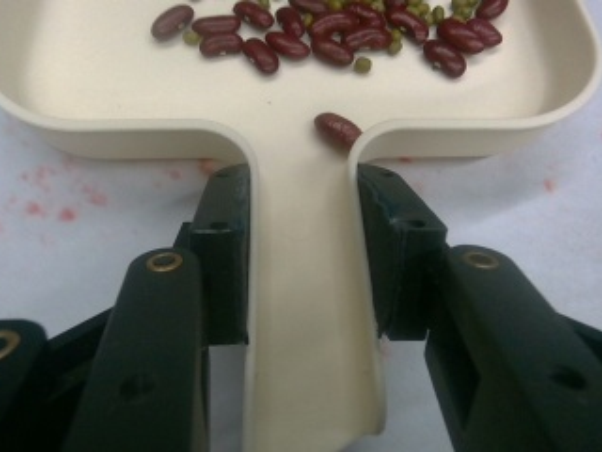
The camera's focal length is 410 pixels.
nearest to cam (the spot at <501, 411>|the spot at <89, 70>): the spot at <501, 411>
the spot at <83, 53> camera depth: 115 millimetres
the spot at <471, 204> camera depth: 126 millimetres
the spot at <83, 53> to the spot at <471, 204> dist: 124 millimetres
